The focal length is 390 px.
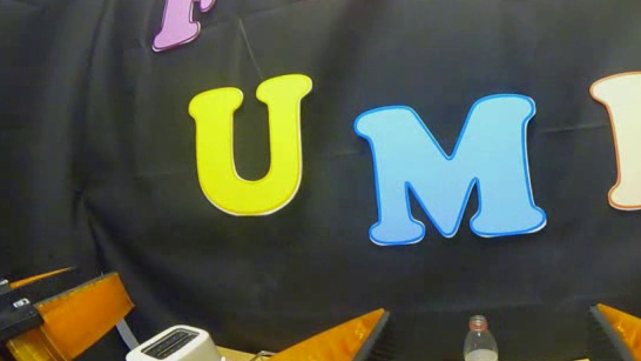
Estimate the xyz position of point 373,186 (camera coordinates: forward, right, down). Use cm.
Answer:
(71.6, 10.2, 1.3)

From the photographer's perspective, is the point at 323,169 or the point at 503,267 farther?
the point at 323,169

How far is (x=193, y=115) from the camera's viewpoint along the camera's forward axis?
85.8 centimetres

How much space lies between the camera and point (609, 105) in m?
0.520

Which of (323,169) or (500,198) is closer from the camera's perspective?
(500,198)

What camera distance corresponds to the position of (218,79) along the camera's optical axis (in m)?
0.840

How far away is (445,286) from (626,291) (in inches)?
14.50

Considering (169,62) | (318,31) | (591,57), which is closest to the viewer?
(591,57)

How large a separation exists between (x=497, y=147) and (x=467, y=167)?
6.9cm

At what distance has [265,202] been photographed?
0.797m

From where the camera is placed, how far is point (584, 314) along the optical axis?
56.9 cm

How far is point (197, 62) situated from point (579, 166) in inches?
35.14

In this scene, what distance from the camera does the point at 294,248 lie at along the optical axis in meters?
0.788

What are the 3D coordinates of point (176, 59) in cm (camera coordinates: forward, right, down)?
(89.6, -40.6, -32.7)

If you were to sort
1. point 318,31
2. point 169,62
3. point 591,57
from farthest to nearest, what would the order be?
point 169,62 > point 318,31 > point 591,57

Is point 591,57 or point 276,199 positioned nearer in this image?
point 591,57

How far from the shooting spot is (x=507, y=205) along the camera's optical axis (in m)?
0.620

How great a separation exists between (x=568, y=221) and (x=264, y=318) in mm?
701

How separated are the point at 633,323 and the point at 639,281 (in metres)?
0.663

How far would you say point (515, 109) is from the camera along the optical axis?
603 millimetres

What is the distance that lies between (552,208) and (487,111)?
0.796 feet

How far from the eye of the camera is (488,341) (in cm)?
54.4

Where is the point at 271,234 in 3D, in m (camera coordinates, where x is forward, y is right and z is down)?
(0.804, -0.110, 0.127)
